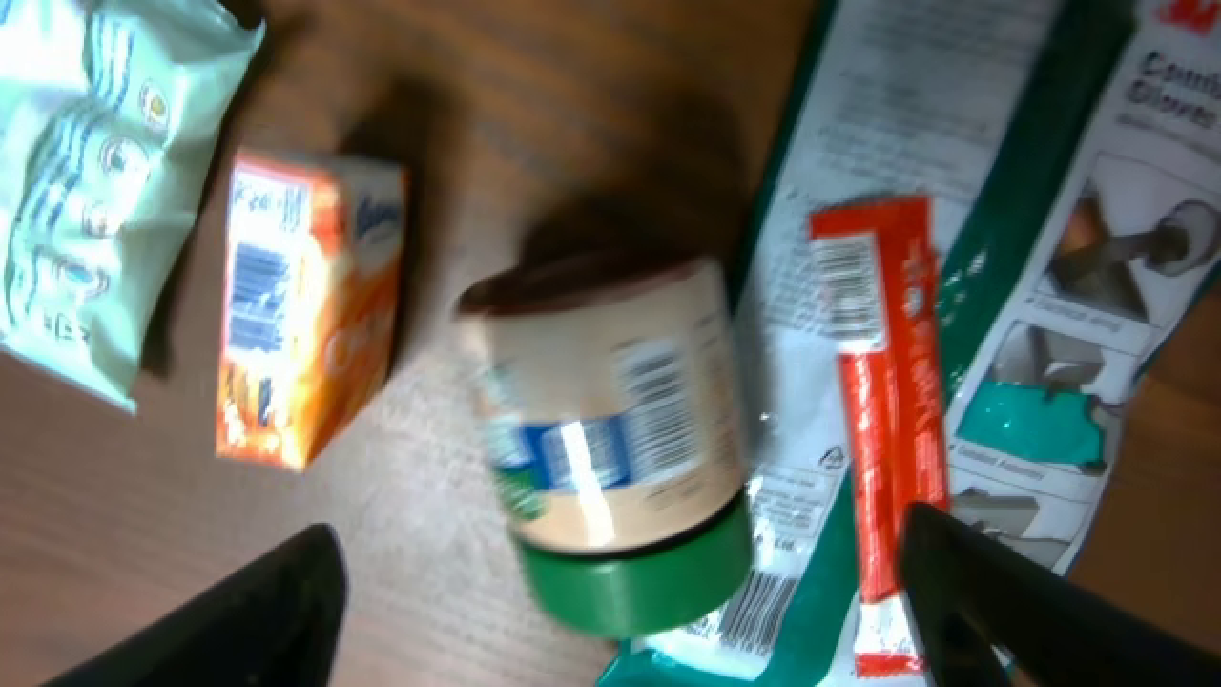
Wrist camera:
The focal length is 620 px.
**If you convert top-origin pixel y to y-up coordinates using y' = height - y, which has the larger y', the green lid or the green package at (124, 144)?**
The green package.

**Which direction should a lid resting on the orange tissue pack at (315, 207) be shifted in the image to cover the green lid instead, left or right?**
Right.

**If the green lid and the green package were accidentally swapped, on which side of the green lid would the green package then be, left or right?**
Right.

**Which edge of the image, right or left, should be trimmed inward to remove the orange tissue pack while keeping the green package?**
Right.

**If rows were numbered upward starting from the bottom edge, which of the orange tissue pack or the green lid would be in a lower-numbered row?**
The green lid.

